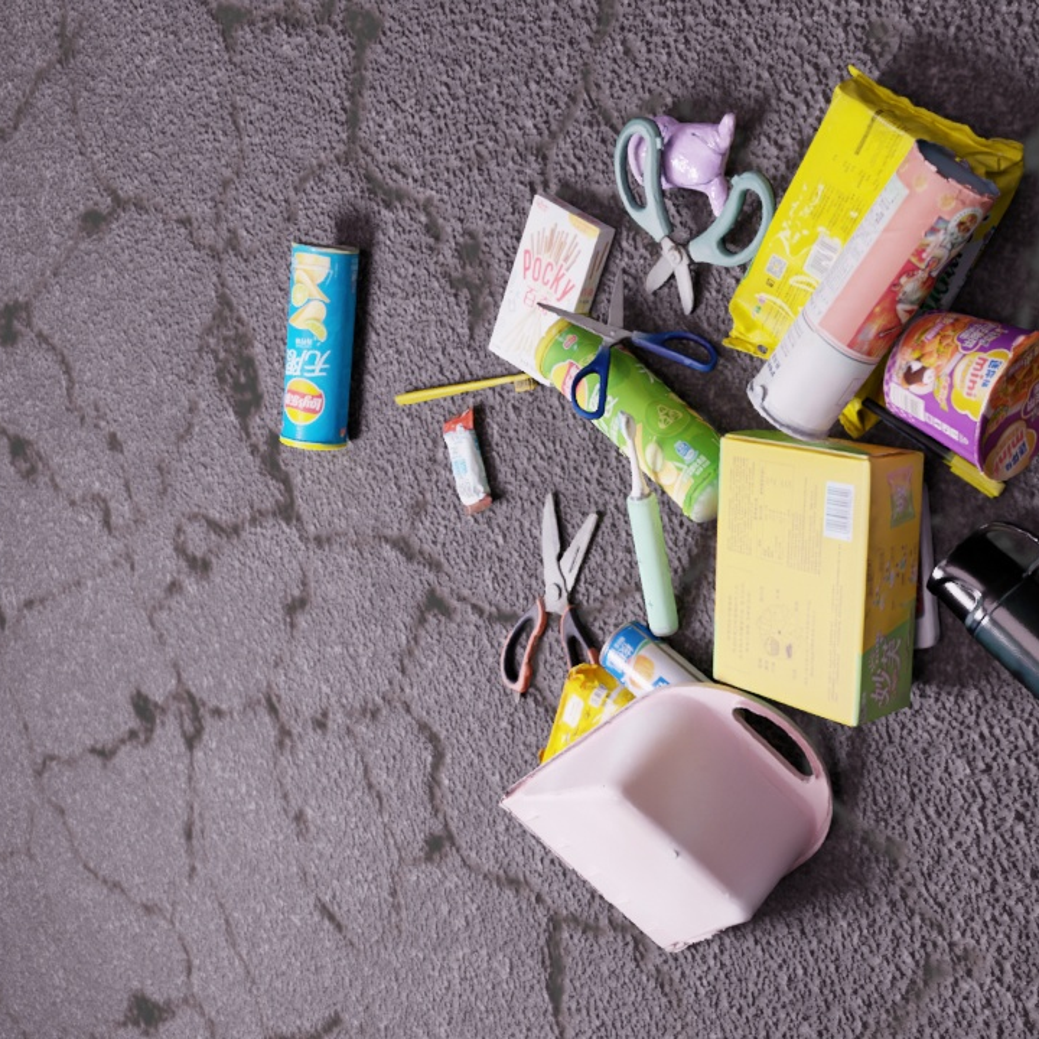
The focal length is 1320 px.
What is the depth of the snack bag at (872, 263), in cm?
100.5
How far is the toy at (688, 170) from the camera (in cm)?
110.9
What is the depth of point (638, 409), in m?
1.111
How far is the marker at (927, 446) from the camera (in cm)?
99.3
